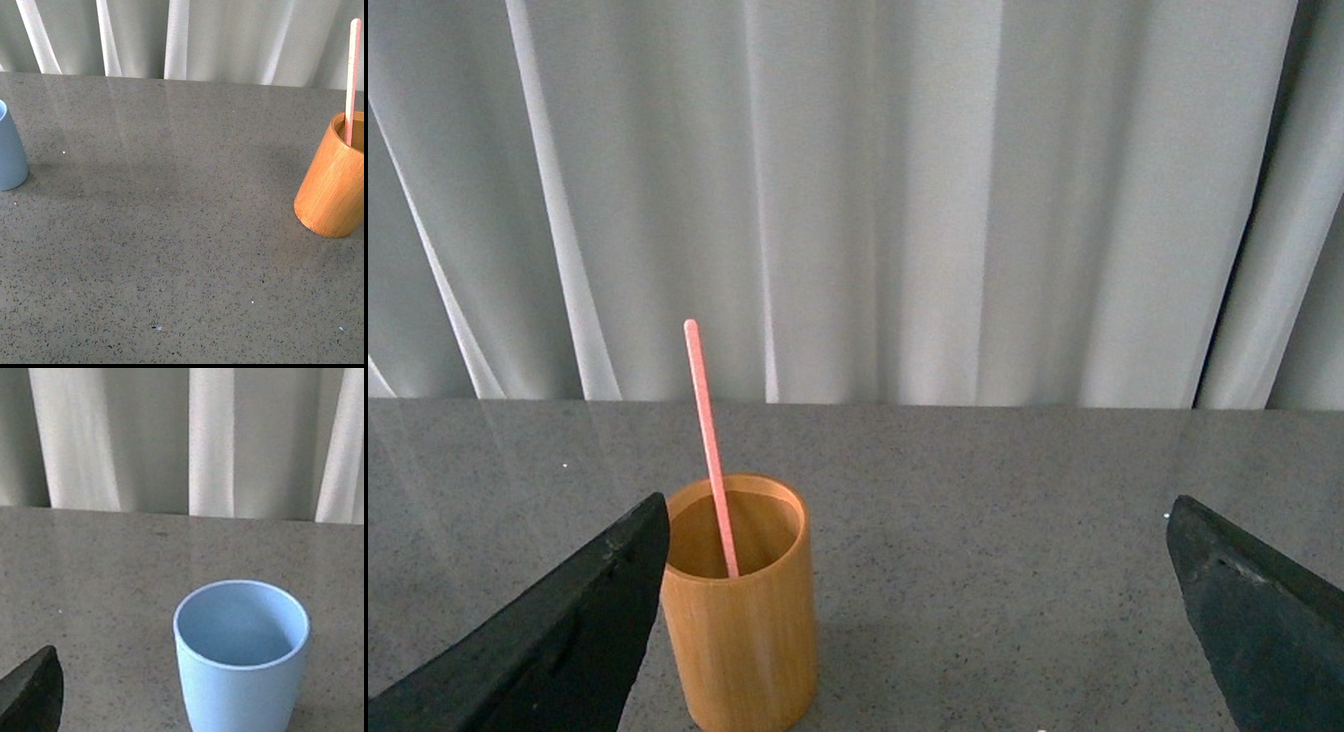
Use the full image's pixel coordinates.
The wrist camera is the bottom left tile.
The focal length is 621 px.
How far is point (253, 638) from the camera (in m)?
0.410
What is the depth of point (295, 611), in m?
0.378
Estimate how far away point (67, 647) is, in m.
0.486
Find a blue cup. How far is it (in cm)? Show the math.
Pixel: (242, 670)
Opposite edges: (180, 676), (301, 676)
Size in the image = 301 - 180 = 121 px
Physical size: about 6.9 cm
Distance from the camera = focal length * physical size / size in the image = 621 * 6.9 / 121 = 35.4 cm
